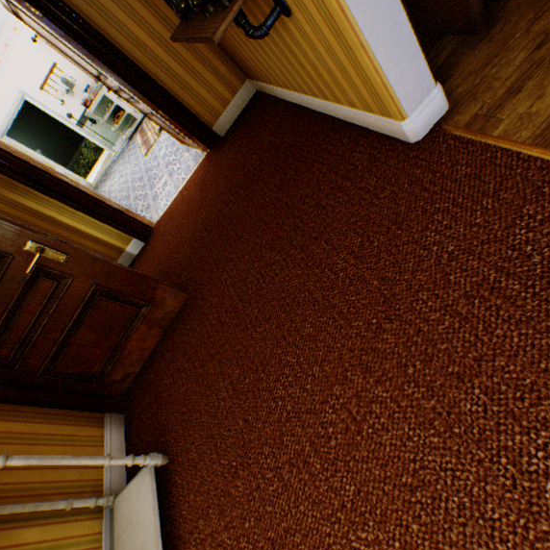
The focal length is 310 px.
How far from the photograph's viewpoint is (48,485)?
1.98m

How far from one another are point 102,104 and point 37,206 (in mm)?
6093

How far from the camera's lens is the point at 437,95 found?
1.58 metres

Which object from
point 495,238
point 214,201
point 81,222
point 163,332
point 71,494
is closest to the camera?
point 495,238

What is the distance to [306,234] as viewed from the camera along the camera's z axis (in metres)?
2.03

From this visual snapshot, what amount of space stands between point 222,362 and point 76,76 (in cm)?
878

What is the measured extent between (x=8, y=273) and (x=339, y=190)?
7.33ft

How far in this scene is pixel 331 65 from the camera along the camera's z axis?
1.66 meters

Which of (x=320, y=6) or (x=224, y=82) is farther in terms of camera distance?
(x=224, y=82)

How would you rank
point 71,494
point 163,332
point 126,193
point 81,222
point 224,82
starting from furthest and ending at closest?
point 126,193 > point 81,222 > point 224,82 > point 163,332 > point 71,494

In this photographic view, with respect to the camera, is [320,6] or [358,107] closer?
[320,6]

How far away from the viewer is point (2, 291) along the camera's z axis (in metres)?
2.04

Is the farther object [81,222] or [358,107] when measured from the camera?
[81,222]

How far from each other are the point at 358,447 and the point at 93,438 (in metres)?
2.12

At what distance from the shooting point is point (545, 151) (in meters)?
1.25

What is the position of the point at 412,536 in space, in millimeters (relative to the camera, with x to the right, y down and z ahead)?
(474, 896, 1070)

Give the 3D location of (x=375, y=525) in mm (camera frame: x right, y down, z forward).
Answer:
(372, 928, 1154)

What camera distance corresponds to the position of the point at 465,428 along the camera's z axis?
42.7 inches

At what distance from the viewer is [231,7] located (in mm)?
1361

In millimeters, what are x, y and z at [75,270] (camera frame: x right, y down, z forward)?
(-1435, -33, 2208)

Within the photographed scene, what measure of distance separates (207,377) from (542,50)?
256cm

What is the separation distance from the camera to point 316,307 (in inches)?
68.3

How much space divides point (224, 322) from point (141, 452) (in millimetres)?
1165
